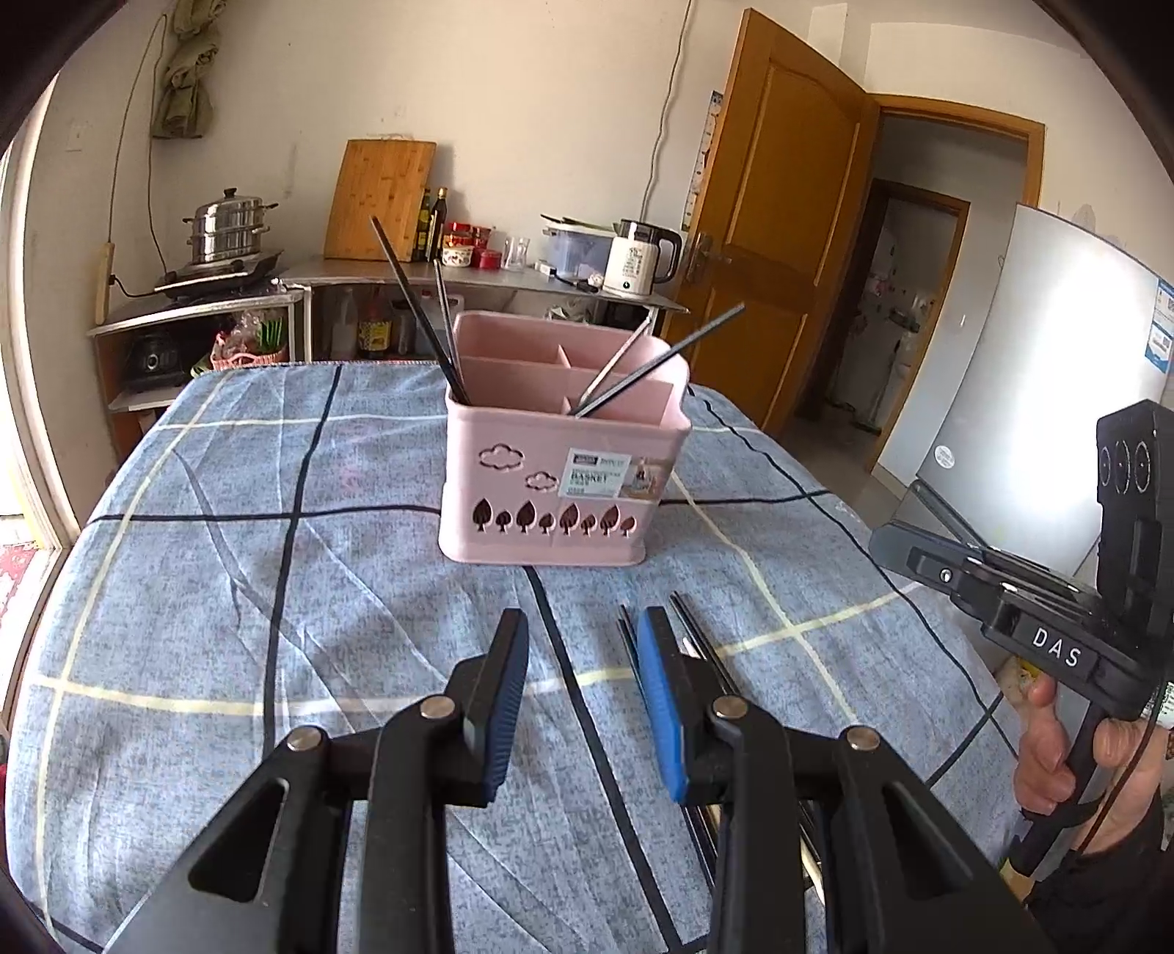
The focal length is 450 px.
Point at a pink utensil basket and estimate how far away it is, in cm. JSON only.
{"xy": [560, 470], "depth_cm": 26.5}
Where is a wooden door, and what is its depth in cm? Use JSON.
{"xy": [770, 243], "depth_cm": 133.1}
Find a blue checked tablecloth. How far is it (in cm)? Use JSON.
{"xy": [221, 558], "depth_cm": 22.7}
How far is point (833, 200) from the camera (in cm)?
127.1
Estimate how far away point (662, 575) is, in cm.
31.4
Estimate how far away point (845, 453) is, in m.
2.75
